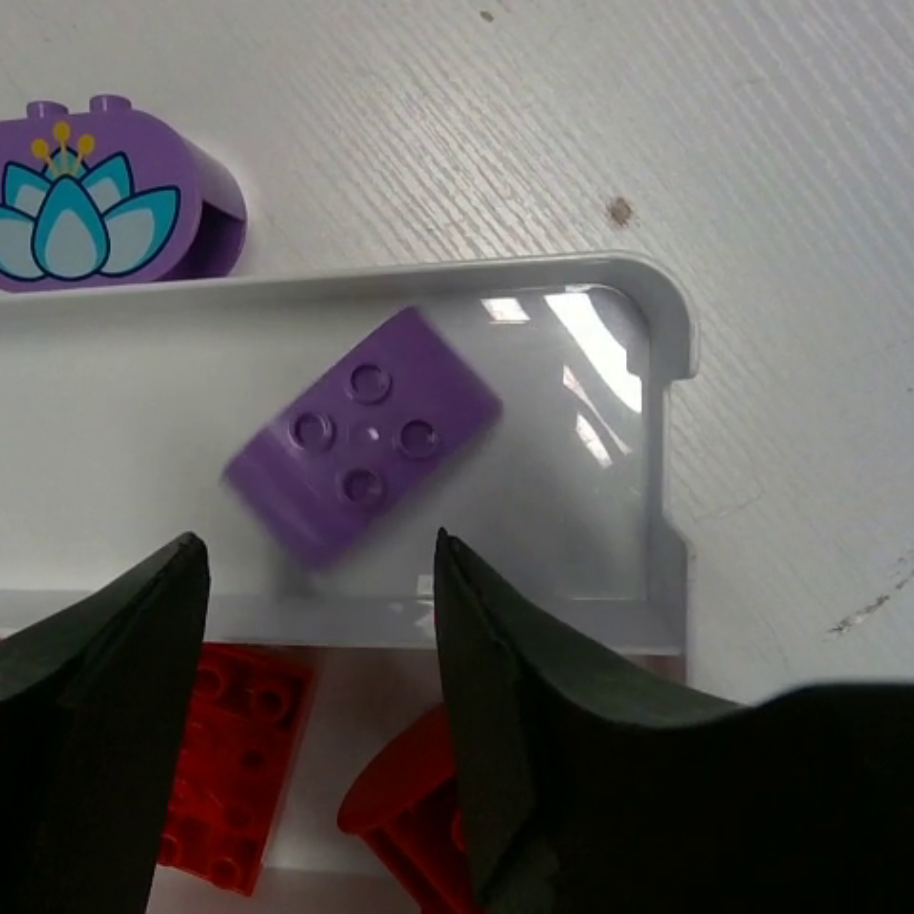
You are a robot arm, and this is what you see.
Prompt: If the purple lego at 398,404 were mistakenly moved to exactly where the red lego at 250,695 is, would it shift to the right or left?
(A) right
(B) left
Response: (B) left

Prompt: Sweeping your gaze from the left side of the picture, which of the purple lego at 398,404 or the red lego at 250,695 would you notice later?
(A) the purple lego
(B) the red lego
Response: (A) the purple lego

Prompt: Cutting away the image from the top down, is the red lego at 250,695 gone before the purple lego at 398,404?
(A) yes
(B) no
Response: (B) no

